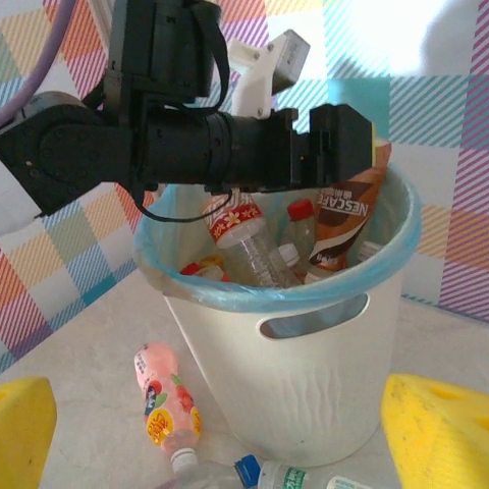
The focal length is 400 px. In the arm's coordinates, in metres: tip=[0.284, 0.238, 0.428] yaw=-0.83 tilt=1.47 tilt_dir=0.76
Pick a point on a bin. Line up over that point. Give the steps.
Bin: pixel (296, 377)
Spot straight below the gripper: below the picture
Error right in the picture: about 0.031 m
Error up in the picture: about 0.169 m
Picture right, in the arm's axes = (cos(yaw), sin(yaw)) = (cos(-0.83), sin(-0.83)) = (0.675, -0.738)
Picture up, in the arm's axes = (-sin(yaw), cos(yaw)) = (0.738, 0.675)
Move = error right * picture right + error up * picture up = 0.031 * (0.675, -0.738) + 0.169 * (0.738, 0.675) = (0.146, 0.091) m
New position = tip + move = (0.284, 0.238) + (0.146, 0.091) = (0.430, 0.329) m
Distance to move = sqrt(0.146^2 + 0.091^2) = 0.172 m
Lined up to begin with (within 0.02 m)? 0.172 >= 0.02, so no
